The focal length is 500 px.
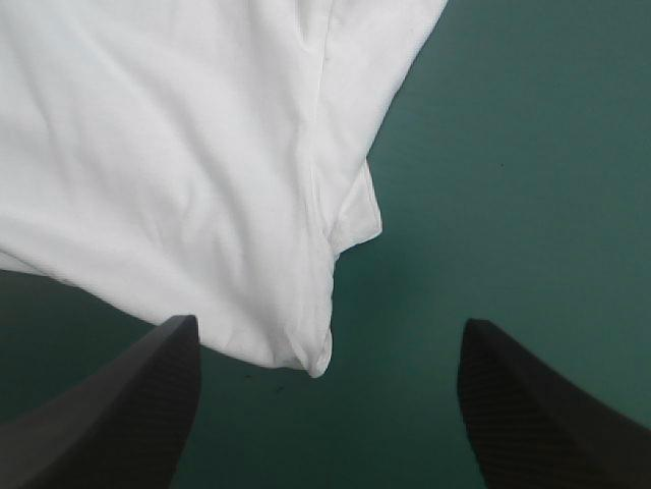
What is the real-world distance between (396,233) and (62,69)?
20.3cm

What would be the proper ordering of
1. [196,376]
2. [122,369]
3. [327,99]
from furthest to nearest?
1. [327,99]
2. [196,376]
3. [122,369]

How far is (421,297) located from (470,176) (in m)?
0.072

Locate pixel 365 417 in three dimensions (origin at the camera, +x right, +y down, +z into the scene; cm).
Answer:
(2.3, 11.0, 28.3)

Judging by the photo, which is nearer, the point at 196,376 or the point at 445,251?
the point at 196,376

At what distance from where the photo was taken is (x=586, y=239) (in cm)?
27.5

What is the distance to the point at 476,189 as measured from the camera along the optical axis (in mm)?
277

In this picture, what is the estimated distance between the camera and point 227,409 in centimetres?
28.7

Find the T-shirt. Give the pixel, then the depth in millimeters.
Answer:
(183, 153), 274 millimeters

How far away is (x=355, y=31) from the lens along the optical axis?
0.271 m

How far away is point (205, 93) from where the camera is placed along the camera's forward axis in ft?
0.904

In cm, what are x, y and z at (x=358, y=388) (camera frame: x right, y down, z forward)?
(1.9, 9.4, 28.3)

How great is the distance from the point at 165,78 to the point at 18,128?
0.088 metres

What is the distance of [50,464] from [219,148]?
0.226 m

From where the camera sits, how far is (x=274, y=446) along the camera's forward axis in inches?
11.26

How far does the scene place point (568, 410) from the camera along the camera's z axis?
0.081m

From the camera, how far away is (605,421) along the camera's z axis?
0.256 feet

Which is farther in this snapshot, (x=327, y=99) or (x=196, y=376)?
(x=327, y=99)
